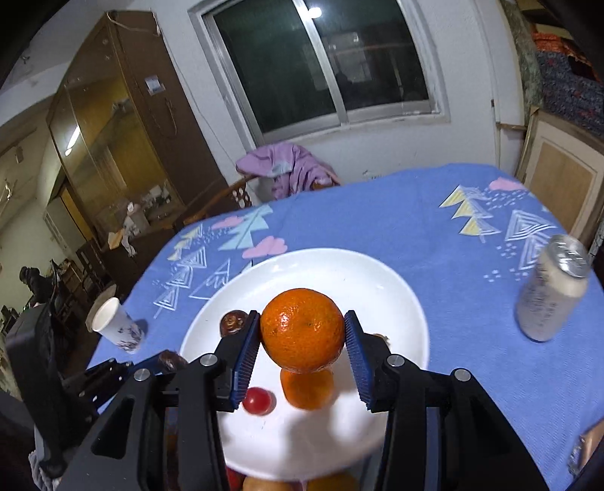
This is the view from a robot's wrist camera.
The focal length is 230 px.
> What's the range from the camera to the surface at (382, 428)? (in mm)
124
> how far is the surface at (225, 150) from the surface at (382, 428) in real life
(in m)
1.469
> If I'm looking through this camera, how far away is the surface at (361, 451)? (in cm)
11.2
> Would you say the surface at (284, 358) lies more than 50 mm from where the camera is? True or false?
true
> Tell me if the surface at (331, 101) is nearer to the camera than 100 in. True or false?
true
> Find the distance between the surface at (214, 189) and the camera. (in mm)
1267
